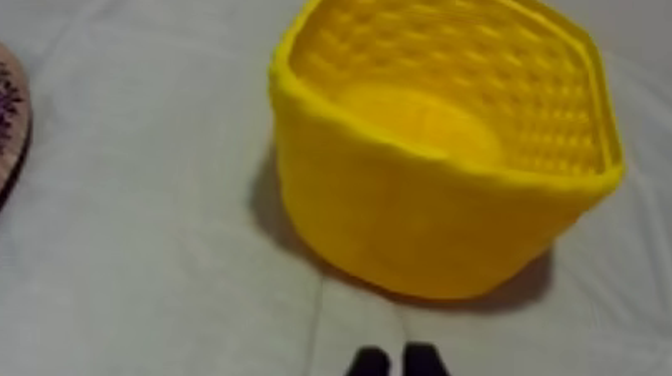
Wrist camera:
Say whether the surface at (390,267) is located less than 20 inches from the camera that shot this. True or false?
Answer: true
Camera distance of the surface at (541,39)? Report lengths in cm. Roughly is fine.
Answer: 42 centimeters
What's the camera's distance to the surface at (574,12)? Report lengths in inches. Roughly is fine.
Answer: 24 inches
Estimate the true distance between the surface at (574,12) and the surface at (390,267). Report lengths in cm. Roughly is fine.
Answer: 42 centimeters
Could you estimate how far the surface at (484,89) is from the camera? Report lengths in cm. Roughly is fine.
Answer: 46 centimeters
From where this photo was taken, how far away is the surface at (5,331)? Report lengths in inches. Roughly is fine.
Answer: 11 inches
